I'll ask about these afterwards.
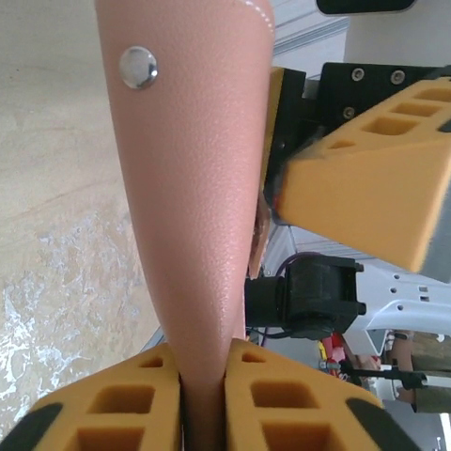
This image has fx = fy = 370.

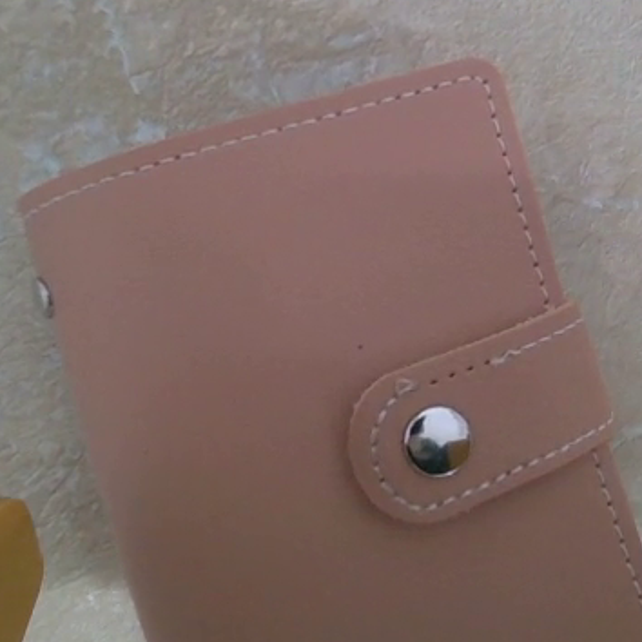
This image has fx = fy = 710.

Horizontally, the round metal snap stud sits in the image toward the right.
